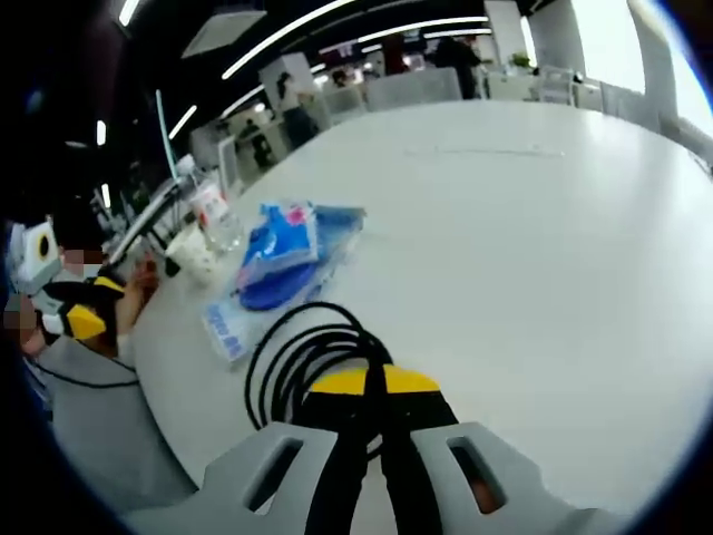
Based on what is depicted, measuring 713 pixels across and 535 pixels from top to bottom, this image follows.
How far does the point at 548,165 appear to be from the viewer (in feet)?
0.851

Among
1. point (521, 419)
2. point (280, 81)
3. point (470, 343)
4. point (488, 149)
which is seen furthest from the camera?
point (280, 81)

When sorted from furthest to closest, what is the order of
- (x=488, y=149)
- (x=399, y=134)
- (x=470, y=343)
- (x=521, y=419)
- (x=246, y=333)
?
(x=399, y=134) > (x=488, y=149) > (x=246, y=333) > (x=470, y=343) > (x=521, y=419)

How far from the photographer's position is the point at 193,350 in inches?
8.48

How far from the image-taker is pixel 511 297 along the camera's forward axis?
6.12 inches

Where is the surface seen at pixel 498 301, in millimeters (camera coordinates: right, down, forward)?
(100, 30, 158)

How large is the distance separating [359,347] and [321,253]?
0.403ft

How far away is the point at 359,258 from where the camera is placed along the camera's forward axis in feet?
0.789

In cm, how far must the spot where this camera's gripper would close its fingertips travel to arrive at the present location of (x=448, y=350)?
4.9

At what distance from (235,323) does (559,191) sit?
415mm

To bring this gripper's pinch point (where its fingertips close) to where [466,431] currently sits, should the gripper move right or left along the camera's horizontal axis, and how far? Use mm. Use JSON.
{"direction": "right", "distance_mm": 18}

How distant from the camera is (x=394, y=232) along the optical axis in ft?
0.826

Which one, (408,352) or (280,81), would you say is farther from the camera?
(280,81)

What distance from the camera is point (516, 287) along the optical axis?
0.159 meters

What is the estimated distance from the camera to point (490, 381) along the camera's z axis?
120 mm

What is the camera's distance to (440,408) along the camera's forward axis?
68 mm

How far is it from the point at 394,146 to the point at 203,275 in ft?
1.430

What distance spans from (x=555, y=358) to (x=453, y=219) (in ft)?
0.566

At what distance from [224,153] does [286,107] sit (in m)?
2.479

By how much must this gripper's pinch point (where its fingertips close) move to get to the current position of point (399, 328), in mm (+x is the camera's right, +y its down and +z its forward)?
(14, -6, 44)

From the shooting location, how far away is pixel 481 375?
0.126 metres

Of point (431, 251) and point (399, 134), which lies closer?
point (431, 251)

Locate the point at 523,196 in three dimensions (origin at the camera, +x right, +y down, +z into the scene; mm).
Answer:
(187, -78, 229)

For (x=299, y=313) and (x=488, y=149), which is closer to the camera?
(x=299, y=313)

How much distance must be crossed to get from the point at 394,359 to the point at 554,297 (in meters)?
0.134

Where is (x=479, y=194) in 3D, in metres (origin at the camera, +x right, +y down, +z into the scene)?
(0.138, -0.082, 0.256)

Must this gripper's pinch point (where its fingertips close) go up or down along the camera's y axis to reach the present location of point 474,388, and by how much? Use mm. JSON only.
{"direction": "down", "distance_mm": 24}
